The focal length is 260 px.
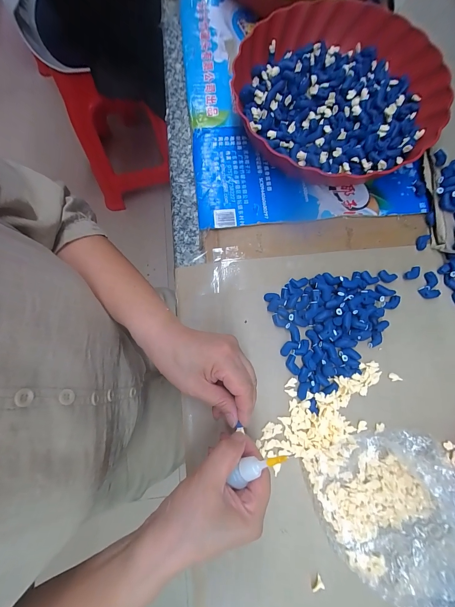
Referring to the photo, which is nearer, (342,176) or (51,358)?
(51,358)

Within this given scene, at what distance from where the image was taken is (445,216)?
1.026 feet

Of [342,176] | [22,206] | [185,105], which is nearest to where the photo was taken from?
[22,206]

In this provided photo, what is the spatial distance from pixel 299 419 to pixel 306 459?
38mm

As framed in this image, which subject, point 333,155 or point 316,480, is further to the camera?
point 333,155

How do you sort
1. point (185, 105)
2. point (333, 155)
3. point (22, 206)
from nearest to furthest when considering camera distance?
point (22, 206), point (333, 155), point (185, 105)

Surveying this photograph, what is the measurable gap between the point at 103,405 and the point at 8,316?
0.368 feet

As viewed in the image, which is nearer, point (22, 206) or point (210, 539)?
point (210, 539)

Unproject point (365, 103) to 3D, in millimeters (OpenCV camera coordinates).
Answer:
(160, -231, 322)

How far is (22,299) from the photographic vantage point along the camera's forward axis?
180 mm

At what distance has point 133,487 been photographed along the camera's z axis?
383 millimetres

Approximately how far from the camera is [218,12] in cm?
43.4

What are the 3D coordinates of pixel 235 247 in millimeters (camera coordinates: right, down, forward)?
(10, -65, 315)

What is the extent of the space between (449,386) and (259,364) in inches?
7.96

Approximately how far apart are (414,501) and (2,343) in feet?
1.220

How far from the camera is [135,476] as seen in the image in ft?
1.221

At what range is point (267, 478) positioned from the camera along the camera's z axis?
21.2 cm

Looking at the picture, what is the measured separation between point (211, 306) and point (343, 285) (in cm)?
14.9

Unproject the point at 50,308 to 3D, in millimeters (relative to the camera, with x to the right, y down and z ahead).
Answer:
(-134, 5, 197)

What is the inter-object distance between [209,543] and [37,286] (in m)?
0.224

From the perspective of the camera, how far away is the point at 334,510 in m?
0.237

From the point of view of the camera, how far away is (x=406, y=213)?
333 mm

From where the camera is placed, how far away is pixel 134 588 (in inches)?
6.78
